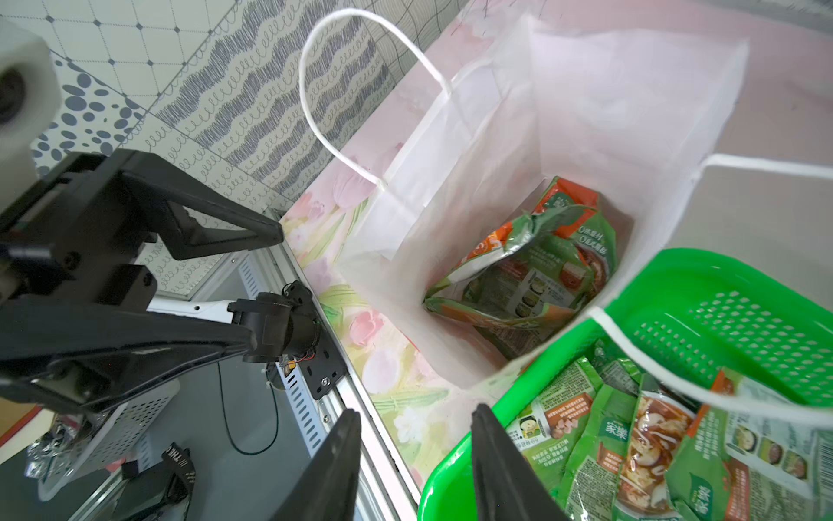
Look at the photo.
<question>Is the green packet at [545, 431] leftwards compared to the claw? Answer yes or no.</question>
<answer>no</answer>
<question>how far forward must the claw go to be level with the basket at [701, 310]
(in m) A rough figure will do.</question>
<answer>about 0.18 m</answer>
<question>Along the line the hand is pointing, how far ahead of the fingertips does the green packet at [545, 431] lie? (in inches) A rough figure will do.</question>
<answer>about 5 in</answer>
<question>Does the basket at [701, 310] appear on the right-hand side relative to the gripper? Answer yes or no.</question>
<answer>yes</answer>
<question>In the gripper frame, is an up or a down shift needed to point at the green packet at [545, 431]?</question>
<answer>down</answer>
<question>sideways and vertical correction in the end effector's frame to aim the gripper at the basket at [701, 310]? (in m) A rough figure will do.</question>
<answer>right: 0.29 m / down: 0.09 m</answer>
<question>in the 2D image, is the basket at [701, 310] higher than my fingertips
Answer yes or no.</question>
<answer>yes</answer>
